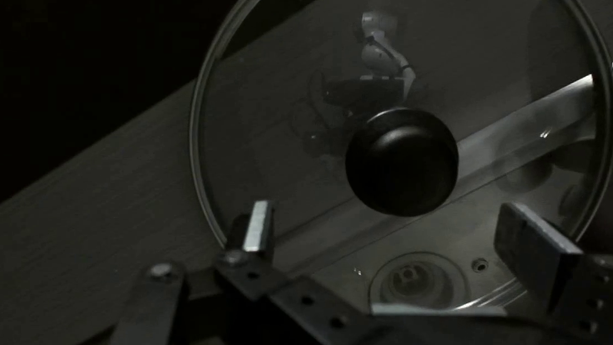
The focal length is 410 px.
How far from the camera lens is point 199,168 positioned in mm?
271

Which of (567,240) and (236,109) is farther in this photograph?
(236,109)

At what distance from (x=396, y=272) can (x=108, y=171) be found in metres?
0.21

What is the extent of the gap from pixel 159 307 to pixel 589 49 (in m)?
0.27

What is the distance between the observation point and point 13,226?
0.972 ft

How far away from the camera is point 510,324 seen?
0.09 meters

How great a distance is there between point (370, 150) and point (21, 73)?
0.23 m

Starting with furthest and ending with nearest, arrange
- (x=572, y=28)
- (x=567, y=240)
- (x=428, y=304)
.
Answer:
(x=428, y=304)
(x=572, y=28)
(x=567, y=240)

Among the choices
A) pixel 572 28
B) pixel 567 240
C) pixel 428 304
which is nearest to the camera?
pixel 567 240

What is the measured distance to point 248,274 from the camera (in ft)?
0.36

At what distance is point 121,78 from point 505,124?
24.6 centimetres

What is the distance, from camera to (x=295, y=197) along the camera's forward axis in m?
0.28

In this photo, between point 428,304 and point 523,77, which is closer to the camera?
point 523,77

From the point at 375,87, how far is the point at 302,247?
0.395ft

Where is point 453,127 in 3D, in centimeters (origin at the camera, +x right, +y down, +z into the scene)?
(9.3, -2.8, 25.9)

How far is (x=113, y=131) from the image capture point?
273mm

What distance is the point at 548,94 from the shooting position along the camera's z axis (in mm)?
249

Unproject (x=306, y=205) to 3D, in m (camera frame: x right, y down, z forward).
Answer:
(0.000, 0.022, 0.280)

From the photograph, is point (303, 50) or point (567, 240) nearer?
point (567, 240)

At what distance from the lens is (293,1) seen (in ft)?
0.79

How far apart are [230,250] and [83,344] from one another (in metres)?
0.28

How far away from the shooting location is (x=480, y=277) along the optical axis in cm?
28.7

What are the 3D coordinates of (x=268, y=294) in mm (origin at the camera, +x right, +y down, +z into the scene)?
(-9, 28, 95)
